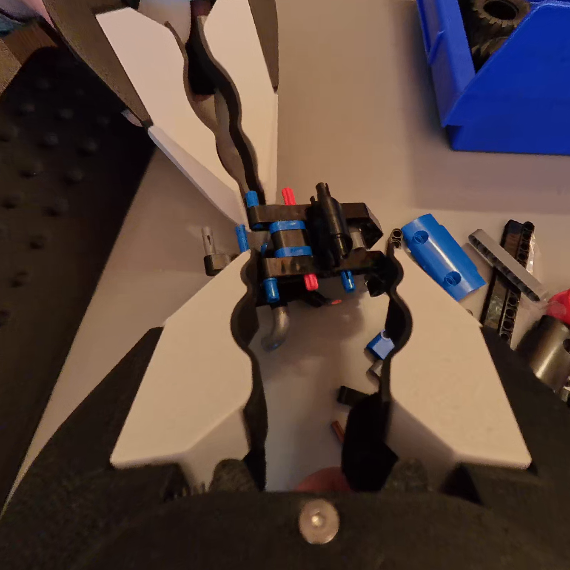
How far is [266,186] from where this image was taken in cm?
17.4

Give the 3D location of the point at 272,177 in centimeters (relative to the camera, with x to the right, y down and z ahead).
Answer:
(-0.5, -5.6, 17.8)

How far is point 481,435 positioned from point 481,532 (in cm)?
2.0

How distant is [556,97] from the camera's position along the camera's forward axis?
18.5cm

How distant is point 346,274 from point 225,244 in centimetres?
10.5

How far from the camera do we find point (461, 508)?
4.8 centimetres

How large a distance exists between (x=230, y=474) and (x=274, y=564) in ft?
0.054

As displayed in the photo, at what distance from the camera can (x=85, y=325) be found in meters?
0.202

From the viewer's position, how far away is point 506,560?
1.68 inches

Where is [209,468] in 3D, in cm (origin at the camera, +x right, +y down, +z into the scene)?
(-1.4, 3.5, 6.8)

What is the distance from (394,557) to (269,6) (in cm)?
20.3

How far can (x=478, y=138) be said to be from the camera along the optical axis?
8.72 inches

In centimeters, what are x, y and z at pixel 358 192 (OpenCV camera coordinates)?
(5.2, -6.4, 22.9)

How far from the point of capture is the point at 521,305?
0.630 feet

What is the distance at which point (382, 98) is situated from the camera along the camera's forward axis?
0.855 ft

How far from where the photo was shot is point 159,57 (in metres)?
0.149
